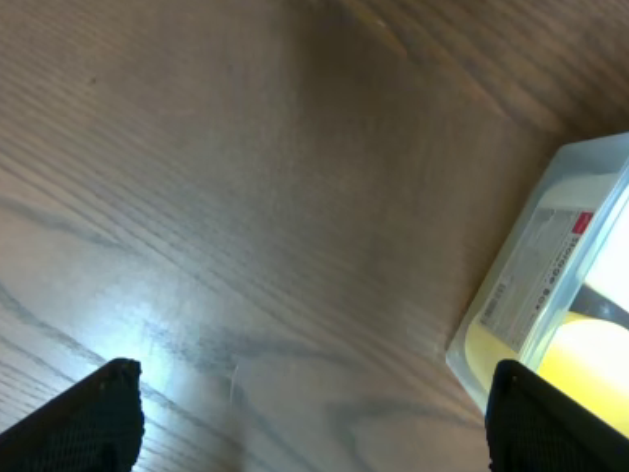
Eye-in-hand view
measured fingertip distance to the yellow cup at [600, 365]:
22.0 cm
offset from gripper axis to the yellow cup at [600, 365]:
right by 14.4 cm; down by 11.2 cm
